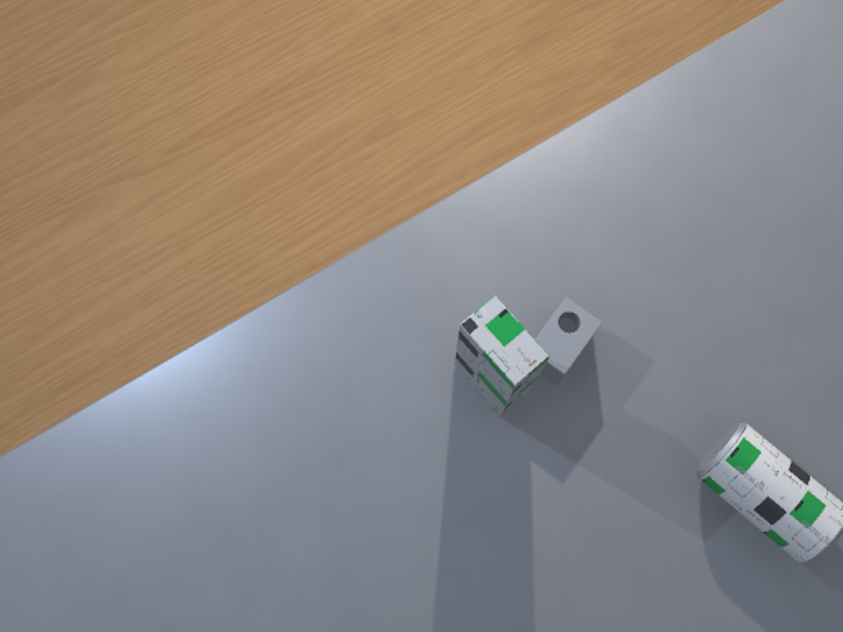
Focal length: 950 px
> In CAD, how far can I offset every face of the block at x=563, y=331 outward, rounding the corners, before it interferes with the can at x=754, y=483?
0.15 m
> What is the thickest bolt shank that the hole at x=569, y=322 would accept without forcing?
0.02 m
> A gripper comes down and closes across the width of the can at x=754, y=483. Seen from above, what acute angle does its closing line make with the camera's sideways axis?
47 deg
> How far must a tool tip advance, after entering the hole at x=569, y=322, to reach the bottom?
0.02 m
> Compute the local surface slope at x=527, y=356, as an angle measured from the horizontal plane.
0 deg
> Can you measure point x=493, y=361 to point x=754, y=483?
0.27 m
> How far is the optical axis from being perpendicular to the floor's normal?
75 deg
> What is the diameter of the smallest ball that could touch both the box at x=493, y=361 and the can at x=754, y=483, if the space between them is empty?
0.17 m
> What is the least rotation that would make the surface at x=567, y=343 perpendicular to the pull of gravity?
0 deg
